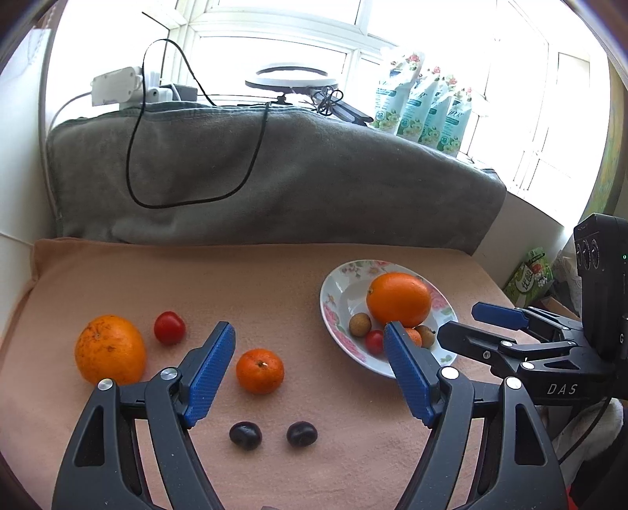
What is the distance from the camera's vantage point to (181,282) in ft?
0.859

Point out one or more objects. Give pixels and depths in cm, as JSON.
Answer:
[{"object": "grey cushion", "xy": [314, 177], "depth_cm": 27.5}, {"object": "loose mandarin", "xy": [260, 371], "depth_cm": 17.5}]

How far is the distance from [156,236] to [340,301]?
0.252 m

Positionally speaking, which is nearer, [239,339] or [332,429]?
[332,429]

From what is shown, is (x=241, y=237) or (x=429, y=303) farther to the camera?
(x=241, y=237)

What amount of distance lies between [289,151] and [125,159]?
0.683 ft

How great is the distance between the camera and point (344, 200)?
0.309m

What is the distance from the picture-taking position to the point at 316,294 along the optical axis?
294 millimetres

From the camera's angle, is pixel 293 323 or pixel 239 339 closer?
pixel 239 339

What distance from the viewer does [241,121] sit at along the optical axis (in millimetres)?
233

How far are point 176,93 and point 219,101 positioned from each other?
744mm

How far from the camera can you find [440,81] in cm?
37.2

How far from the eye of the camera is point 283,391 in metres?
0.191

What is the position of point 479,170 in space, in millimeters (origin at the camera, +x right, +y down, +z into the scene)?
(320, -170, 349)

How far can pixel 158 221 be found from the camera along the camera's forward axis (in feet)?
0.886

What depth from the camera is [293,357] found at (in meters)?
0.221

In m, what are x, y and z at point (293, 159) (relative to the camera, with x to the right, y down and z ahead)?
(-0.019, -0.119, 0.264)

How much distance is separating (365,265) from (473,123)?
1.389 m
